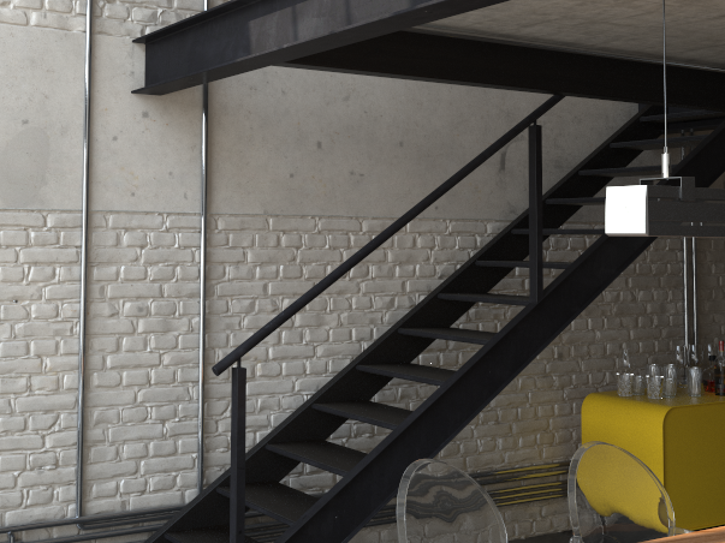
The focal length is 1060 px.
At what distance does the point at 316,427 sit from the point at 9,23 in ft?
7.46

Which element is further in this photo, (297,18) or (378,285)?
(378,285)

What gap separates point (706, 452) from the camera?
19.3 ft

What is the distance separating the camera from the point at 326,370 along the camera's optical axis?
5.29 m

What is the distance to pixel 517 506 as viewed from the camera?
6025mm

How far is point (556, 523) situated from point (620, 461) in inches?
103

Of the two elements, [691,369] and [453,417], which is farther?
[691,369]

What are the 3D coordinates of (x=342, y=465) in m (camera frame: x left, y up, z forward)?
(0.09, -0.78, 4.43)

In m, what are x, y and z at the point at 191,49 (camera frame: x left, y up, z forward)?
(0.70, 0.91, 4.27)

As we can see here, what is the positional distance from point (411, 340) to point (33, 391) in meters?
1.84

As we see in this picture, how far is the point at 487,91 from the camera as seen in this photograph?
19.1 feet

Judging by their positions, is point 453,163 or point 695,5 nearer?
point 695,5

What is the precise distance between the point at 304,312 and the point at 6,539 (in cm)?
170

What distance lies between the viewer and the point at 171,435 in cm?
482

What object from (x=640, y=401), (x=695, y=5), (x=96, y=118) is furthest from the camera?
(x=640, y=401)

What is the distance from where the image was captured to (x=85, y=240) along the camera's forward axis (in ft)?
14.8

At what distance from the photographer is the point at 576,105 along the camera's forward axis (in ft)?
20.4

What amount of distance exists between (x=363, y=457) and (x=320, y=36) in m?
1.99

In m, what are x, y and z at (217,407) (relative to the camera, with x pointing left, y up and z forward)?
(0.67, -0.63, 4.95)

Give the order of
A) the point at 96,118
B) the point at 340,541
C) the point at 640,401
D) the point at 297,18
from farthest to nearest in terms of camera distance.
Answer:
1. the point at 640,401
2. the point at 96,118
3. the point at 340,541
4. the point at 297,18

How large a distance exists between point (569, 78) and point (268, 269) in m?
1.64

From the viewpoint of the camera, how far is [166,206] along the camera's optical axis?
4761 mm

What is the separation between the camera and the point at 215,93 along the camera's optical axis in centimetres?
488
